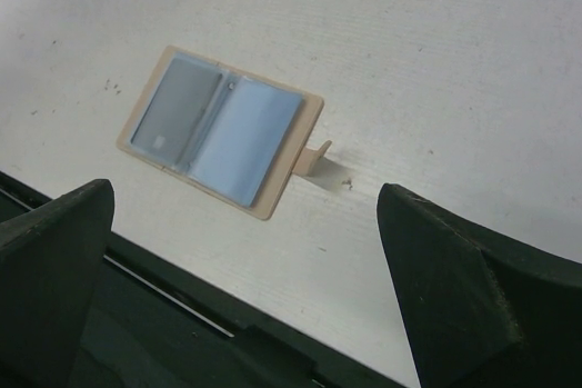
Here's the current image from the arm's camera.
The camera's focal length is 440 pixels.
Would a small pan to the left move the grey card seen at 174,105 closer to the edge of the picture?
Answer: no
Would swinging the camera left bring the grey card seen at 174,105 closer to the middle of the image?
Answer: yes
